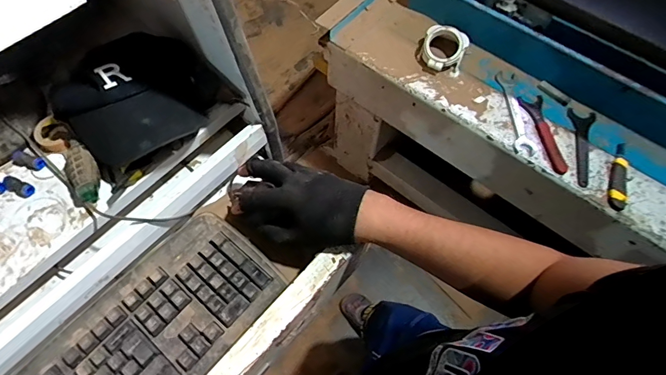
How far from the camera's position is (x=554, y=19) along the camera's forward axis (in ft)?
3.576

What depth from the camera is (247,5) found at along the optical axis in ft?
7.423

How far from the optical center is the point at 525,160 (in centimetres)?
104.4

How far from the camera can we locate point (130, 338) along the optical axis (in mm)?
463

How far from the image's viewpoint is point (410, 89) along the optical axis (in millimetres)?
1151

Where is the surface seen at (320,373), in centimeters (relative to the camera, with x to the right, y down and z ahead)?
(-4.7, 67.3, 146.6)

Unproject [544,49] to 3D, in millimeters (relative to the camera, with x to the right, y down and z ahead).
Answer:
(558, -365, 1069)

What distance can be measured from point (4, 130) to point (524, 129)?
1.083m

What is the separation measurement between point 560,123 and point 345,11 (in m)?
0.684

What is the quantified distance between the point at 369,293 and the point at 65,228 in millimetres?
1249

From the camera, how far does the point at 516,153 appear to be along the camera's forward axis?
1054 millimetres

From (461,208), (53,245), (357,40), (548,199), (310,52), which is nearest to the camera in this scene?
(53,245)

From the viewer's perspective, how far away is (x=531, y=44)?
108.6cm

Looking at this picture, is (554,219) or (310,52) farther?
(310,52)

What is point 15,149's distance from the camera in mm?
531

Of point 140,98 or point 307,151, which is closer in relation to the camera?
point 140,98

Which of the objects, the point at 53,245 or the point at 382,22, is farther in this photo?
the point at 382,22

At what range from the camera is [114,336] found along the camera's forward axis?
46.4 centimetres

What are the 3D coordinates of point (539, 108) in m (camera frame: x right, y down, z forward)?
(0.555, -0.212, 1.088)

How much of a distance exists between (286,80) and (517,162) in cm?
132.4

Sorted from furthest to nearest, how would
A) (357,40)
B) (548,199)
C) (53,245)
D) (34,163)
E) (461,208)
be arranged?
1. (461,208)
2. (357,40)
3. (548,199)
4. (34,163)
5. (53,245)

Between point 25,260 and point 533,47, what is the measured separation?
118.0cm

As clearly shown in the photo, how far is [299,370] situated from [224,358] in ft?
3.736
